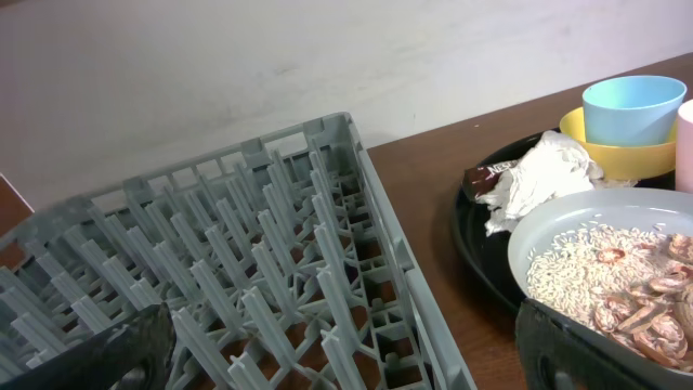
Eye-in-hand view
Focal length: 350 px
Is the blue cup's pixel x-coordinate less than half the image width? no
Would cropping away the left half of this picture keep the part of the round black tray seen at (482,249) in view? yes
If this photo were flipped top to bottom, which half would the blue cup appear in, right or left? right
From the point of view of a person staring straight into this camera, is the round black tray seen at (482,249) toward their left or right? left
